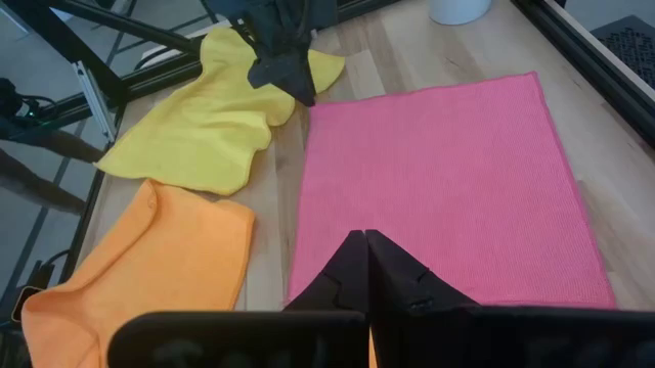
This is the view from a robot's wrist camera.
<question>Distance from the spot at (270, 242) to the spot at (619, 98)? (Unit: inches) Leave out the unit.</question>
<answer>16.6</answer>
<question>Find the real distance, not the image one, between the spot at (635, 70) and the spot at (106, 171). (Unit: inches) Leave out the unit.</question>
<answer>40.7</answer>
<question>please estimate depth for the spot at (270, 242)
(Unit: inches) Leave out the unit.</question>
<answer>15.8</answer>
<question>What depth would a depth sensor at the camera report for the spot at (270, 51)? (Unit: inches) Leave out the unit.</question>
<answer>14.6</answer>
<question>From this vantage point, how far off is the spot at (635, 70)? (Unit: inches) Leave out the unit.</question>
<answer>27.0</answer>
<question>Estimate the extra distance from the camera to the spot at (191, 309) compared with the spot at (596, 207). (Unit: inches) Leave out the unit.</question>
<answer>3.2</answer>
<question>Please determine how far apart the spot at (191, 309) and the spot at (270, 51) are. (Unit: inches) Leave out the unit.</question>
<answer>12.4</answer>
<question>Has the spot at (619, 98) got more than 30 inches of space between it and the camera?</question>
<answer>No</answer>
